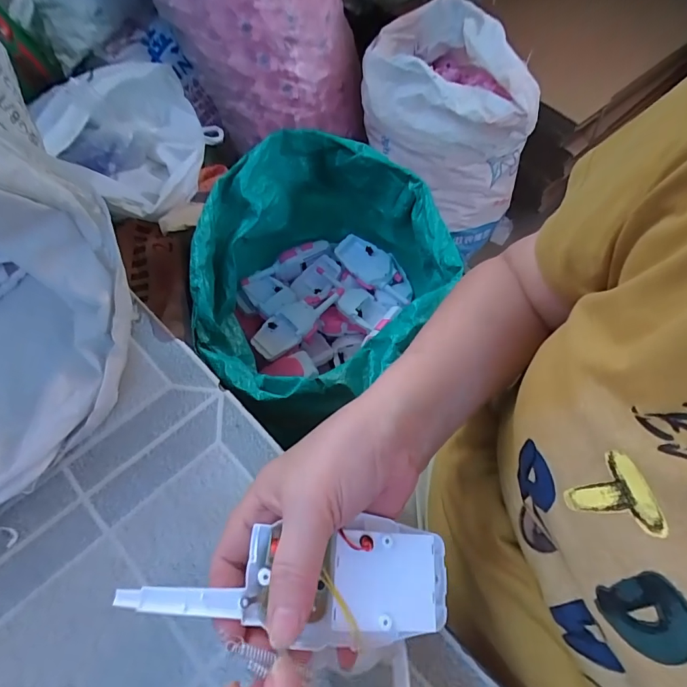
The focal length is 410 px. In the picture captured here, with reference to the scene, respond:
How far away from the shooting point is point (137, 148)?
2.837 ft

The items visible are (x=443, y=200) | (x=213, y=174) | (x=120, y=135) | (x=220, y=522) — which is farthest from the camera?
(x=443, y=200)

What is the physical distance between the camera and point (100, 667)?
24.1cm

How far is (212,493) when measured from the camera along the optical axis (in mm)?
290

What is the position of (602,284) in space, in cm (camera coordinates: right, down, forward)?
(15.9, -3.6, 25.1)

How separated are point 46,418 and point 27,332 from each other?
98mm

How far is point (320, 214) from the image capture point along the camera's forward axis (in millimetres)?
722

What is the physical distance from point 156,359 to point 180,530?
0.442ft

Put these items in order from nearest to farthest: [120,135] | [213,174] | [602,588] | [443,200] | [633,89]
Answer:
[602,588]
[120,135]
[213,174]
[443,200]
[633,89]

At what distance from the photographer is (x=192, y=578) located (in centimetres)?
26.6

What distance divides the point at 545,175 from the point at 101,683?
4.512 feet

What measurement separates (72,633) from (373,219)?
590mm

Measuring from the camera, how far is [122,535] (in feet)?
0.901

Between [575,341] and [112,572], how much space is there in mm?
317

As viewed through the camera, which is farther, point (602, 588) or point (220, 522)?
point (220, 522)

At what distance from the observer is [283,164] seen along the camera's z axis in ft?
2.025

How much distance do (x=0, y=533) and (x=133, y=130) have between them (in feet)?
2.757

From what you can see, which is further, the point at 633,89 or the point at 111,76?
the point at 633,89

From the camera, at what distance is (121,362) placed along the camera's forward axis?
293 millimetres

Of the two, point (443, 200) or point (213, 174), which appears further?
point (443, 200)

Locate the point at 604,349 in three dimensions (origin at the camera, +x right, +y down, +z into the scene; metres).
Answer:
(0.130, 0.003, 0.203)

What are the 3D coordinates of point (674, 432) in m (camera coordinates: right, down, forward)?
(0.140, 0.038, 0.173)

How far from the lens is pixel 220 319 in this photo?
0.573m
